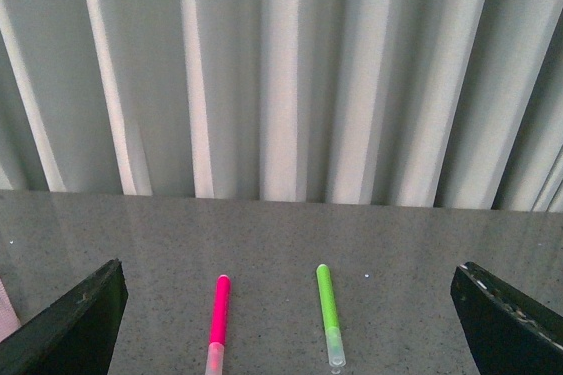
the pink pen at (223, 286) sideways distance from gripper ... 0.04m to the left
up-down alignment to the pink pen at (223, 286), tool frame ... 0.26m down
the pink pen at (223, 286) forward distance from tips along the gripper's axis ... 0.26m
